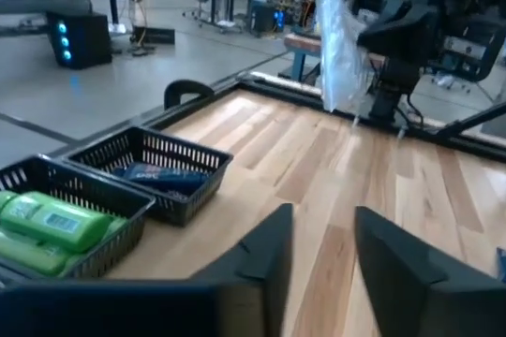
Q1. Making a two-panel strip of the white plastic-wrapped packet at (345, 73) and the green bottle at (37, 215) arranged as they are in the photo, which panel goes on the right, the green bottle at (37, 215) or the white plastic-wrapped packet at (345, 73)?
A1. The white plastic-wrapped packet

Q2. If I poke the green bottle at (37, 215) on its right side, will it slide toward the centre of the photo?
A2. No

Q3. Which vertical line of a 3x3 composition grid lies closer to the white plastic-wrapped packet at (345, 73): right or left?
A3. Right

